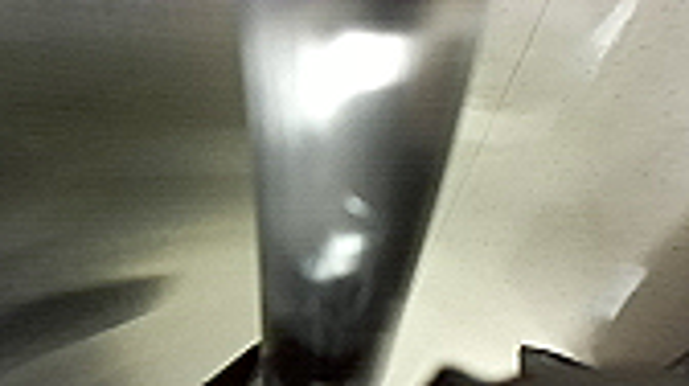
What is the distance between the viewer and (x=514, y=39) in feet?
2.271

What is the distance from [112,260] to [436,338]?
2.949ft

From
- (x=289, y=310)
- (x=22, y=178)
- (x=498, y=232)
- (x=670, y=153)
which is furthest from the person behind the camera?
(x=498, y=232)

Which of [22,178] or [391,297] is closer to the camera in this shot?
[391,297]

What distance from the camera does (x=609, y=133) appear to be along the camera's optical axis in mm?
654

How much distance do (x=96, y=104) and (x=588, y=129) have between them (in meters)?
0.756

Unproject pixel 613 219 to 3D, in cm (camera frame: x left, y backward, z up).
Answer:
(-49.3, -67.7, -5.0)

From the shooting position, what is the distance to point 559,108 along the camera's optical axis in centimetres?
68.8

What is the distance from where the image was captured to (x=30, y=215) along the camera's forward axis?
0.150 m

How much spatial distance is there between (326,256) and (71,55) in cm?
12.3

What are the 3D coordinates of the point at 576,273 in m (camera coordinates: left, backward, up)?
(-0.455, -0.724, -0.158)

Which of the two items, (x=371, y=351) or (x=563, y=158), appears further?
(x=563, y=158)

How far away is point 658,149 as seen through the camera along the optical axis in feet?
2.047

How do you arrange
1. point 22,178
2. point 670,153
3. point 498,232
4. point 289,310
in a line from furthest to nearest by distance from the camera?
point 498,232 → point 670,153 → point 22,178 → point 289,310

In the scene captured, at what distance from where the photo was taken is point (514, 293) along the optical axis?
0.793 m

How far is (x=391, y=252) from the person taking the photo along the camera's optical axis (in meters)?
0.088

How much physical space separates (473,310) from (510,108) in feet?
1.493

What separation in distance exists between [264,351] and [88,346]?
175 mm

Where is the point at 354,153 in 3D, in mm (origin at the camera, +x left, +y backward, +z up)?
(-2, -73, 8)

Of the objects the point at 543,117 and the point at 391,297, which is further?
the point at 543,117

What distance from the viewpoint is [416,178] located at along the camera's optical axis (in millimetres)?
83

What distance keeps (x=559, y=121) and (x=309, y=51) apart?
754 millimetres

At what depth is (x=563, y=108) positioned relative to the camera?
2.244 feet
